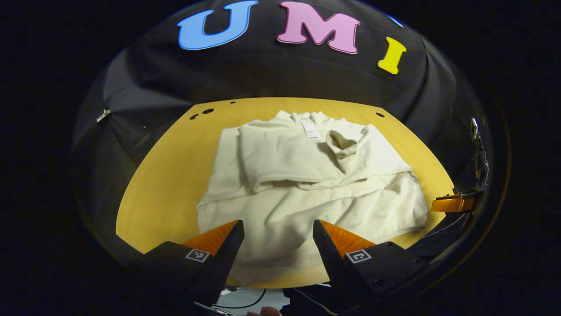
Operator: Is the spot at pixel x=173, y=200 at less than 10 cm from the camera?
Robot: no
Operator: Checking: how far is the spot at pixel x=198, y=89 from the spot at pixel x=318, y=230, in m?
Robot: 0.750 m
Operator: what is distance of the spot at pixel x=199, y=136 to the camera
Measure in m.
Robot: 0.386 m
